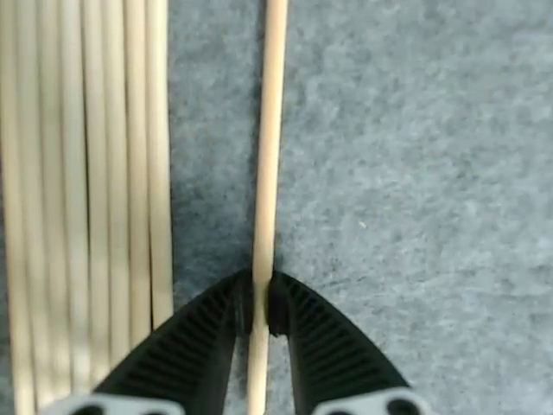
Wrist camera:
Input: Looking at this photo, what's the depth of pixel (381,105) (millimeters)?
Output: ~136 millimeters
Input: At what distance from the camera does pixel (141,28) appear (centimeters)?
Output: ~13.3 centimeters
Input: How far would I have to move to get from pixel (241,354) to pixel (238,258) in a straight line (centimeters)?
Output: ~3.5 centimeters
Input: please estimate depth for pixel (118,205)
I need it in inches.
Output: ~5.6 inches
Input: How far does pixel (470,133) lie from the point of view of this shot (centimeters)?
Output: ~13.8 centimeters
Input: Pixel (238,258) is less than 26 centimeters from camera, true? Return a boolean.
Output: true
